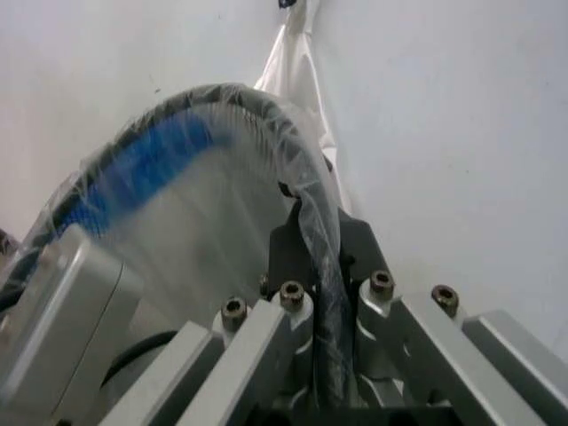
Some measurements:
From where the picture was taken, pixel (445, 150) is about 34 cm away.
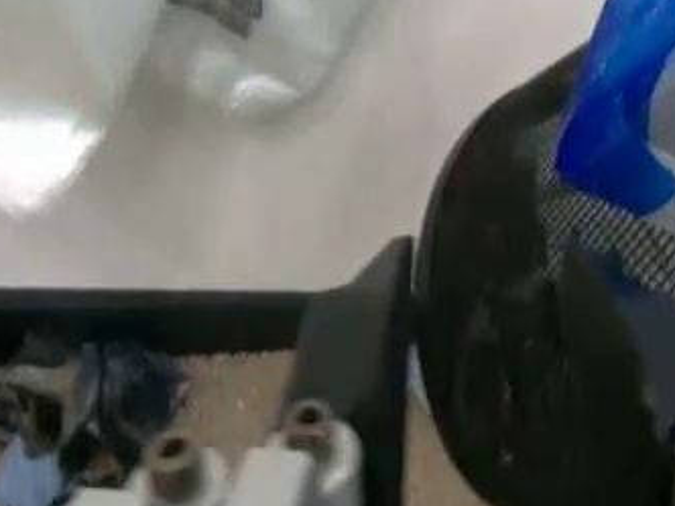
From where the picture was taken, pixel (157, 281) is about 48 cm away.
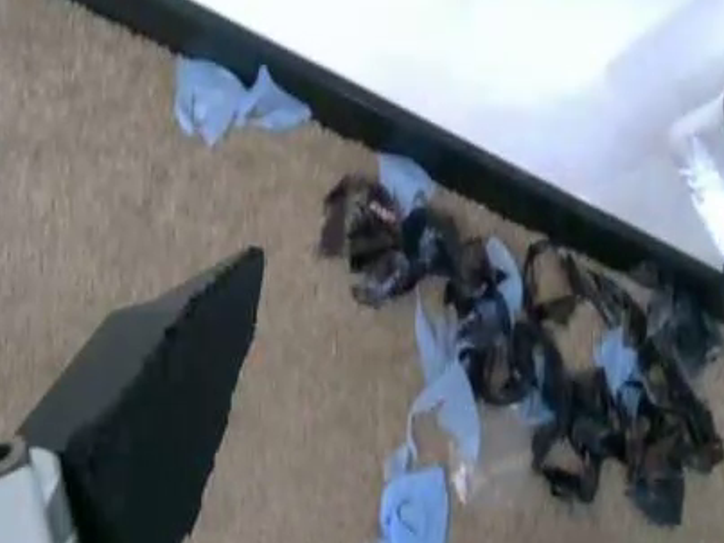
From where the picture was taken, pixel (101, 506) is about 8 cm away.
